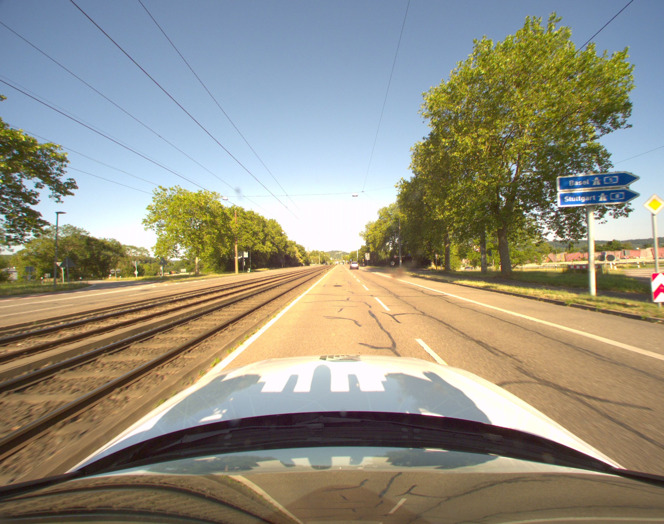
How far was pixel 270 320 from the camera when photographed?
259 inches

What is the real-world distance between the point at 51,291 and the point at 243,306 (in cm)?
2098

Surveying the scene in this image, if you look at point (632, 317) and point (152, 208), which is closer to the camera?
point (632, 317)

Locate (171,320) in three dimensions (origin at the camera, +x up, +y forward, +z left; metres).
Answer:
(-1.79, 7.47, 4.97)

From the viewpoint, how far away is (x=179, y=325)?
686cm

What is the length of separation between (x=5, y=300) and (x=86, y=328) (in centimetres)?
1439

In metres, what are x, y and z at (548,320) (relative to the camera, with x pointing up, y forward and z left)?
(-1.49, 6.23, -5.31)

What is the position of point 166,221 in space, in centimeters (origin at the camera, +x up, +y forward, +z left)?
(558, 3588, 2464)

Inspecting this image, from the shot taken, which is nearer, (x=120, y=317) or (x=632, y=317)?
(x=632, y=317)

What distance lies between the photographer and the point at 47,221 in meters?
19.2

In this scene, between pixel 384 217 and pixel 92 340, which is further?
pixel 384 217

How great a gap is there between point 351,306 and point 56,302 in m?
14.6

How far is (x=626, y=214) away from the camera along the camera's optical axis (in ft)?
61.0

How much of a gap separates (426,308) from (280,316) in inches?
180

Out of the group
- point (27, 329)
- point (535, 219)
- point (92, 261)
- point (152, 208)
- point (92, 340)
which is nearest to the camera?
point (92, 340)

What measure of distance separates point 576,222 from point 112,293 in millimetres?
35431

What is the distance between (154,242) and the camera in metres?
37.8

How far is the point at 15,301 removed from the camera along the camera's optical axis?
13.9 m

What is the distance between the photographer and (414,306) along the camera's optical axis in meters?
8.40

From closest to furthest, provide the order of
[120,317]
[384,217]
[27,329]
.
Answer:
1. [27,329]
2. [120,317]
3. [384,217]

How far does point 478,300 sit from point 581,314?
9.62 feet

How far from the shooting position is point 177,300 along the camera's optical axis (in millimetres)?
11452

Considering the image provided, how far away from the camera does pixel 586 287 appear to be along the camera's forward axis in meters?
13.6
